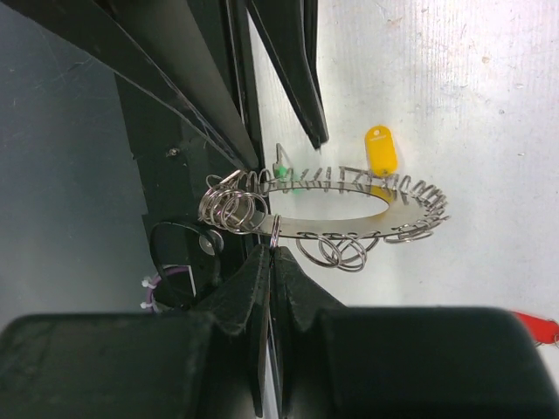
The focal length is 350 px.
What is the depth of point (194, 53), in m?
0.12
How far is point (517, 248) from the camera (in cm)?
29.7
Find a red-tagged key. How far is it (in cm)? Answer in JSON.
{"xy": [544, 331], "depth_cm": 30.6}
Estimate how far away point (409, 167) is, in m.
0.30
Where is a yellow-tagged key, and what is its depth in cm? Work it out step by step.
Location: (379, 144)
Opposite edges: (374, 126), (386, 175)
Apparent size = √((386 − 374)² + (175 − 126)²) = 50 px
Real size ≈ 4.5 cm
Depth = focal length × real size / apparent size = 350 × 4.5 / 50 = 31.5 cm
